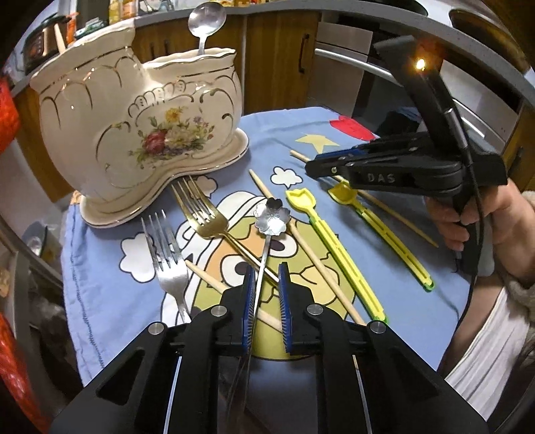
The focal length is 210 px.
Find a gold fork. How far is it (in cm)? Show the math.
Location: (207, 220)
Edges: (202, 237), (226, 217)
Size in pixels = sqrt((226 - 202)^2 + (237 - 217)^2) = 31 px
Actual size: about 2.5 cm
Distance from the camera = focal length * actual size / size in pixels = 210 * 2.5 / 31 = 16.9 cm
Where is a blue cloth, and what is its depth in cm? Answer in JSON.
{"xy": [110, 306], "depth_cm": 10.7}
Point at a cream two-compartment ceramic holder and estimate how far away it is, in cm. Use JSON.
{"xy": [125, 125], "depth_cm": 9.4}
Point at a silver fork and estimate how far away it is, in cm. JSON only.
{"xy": [171, 271], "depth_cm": 13.3}
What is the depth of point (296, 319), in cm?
7.6
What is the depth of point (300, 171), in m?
0.212
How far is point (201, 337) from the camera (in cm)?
6.1
